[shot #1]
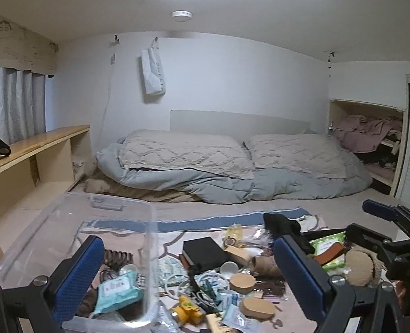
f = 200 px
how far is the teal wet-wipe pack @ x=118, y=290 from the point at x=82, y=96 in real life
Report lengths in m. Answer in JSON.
{"estimate_m": 1.282}
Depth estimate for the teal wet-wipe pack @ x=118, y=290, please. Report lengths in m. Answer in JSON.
{"estimate_m": 0.315}
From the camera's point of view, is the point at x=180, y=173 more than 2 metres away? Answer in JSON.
{"estimate": false}
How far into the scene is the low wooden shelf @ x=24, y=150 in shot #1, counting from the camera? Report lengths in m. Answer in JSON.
{"estimate_m": 0.494}
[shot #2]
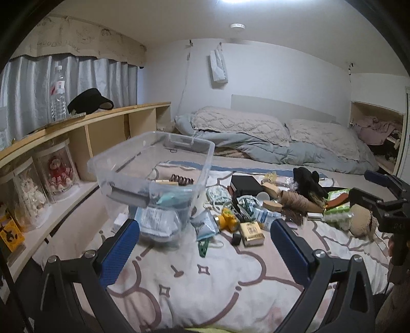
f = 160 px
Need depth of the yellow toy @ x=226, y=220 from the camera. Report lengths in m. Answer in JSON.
{"estimate_m": 0.430}
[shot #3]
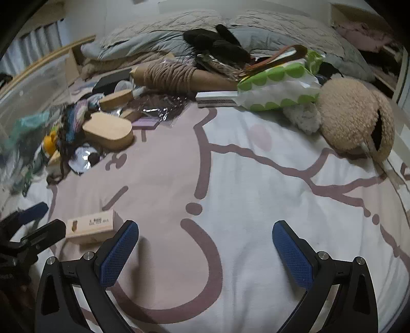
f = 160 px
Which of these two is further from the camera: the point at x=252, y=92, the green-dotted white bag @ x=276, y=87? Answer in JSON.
{"estimate": "point at x=252, y=92"}
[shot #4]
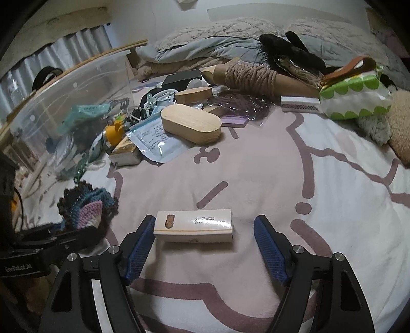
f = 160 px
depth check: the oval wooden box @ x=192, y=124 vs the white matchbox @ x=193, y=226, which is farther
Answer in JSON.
{"estimate": "oval wooden box"}
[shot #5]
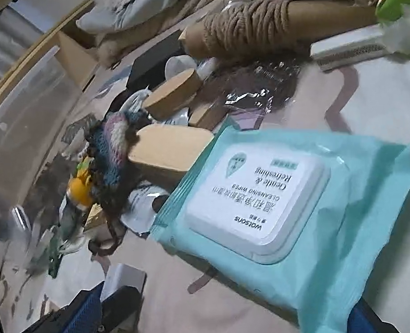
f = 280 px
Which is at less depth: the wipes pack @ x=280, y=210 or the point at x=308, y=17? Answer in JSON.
{"estimate": "wipes pack @ x=280, y=210"}
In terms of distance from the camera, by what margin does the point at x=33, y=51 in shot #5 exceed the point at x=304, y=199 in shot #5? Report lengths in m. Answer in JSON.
{"estimate_m": 0.733}
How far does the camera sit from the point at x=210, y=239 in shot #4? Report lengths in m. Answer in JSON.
{"estimate_m": 0.101}
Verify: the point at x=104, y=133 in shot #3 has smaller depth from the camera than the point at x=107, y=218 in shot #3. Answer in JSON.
{"estimate": false}
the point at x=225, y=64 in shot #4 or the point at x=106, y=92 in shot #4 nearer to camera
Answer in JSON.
{"estimate": "point at x=225, y=64 in shot #4"}
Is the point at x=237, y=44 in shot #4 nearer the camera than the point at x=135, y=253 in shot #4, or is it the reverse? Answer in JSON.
{"estimate": "point at x=135, y=253 in shot #4"}
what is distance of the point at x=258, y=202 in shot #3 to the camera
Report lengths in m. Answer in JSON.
{"estimate_m": 0.127}
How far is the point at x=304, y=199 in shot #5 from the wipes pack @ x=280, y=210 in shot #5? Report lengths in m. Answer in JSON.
{"estimate_m": 0.012}
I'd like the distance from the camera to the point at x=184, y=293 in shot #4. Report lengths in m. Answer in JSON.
{"estimate_m": 0.083}
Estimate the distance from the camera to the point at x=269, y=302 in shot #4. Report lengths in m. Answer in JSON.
{"estimate_m": 0.069}
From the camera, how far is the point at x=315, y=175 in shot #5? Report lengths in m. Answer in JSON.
{"estimate_m": 0.119}
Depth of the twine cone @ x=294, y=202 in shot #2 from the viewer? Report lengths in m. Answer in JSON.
{"estimate_m": 0.462}
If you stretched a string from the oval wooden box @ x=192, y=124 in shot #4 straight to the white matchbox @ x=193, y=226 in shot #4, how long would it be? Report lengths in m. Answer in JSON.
{"estimate_m": 0.134}
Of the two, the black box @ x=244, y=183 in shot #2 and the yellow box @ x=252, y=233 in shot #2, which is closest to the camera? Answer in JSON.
{"estimate": "yellow box"}
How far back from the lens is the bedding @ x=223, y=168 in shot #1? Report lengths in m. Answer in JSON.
{"estimate_m": 1.016}
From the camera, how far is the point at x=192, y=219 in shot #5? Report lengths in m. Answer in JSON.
{"estimate_m": 0.153}
